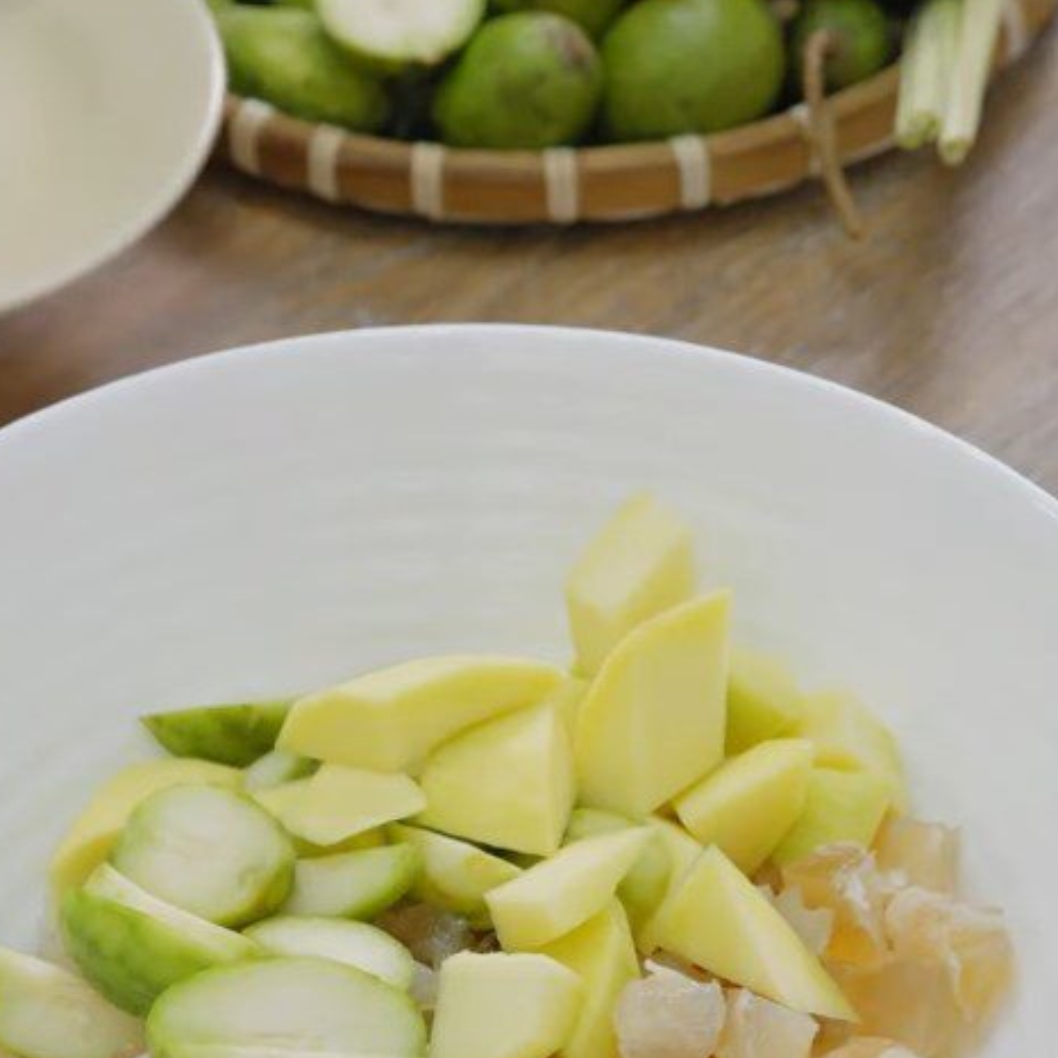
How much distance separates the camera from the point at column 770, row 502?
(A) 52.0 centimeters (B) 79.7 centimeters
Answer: (B) 79.7 centimeters
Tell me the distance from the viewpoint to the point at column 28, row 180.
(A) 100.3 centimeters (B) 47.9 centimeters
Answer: (A) 100.3 centimeters
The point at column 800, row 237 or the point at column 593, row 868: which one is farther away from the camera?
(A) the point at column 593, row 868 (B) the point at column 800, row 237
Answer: (B) the point at column 800, row 237
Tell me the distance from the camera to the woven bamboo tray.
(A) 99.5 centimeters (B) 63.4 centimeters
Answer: (A) 99.5 centimeters
